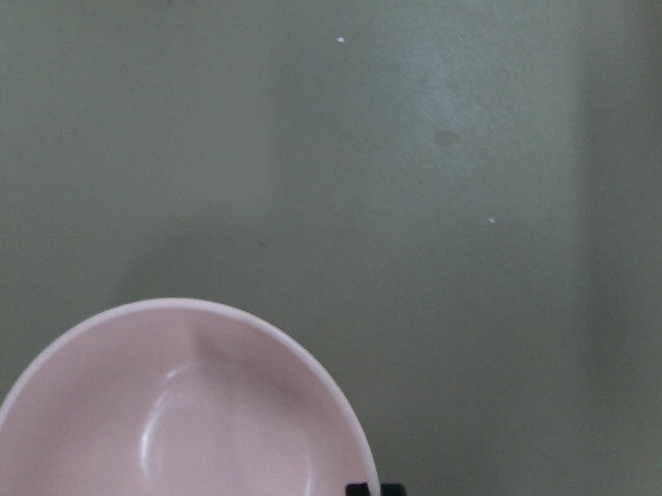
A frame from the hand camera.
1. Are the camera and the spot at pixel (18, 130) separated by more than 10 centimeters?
Yes.
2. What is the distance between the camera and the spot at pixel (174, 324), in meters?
It's 0.202 meters away.
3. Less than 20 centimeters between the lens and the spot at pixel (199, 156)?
No.
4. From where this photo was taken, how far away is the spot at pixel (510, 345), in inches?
It's roughly 9.1 inches from the lens.
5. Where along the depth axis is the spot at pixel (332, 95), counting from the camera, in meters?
I'd estimate 0.264 meters.
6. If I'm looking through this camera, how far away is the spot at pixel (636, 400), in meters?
It's roughly 0.222 meters from the lens.
